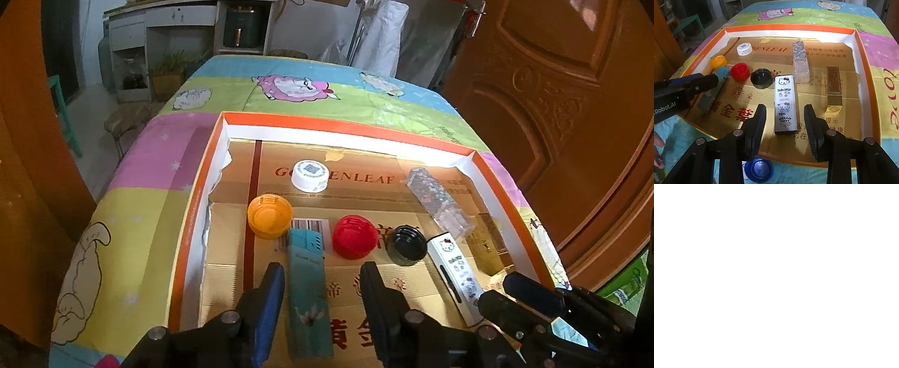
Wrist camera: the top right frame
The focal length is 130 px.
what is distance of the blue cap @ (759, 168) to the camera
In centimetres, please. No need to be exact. The depth is 11 cm.
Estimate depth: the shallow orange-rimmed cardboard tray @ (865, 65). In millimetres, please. It's 160 mm away.
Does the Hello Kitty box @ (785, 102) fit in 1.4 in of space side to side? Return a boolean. True
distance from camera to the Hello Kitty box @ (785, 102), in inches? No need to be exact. The Hello Kitty box @ (785, 102) sits about 6 in away.
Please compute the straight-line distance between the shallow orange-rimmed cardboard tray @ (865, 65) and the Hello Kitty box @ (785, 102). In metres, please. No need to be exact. About 0.12 m.
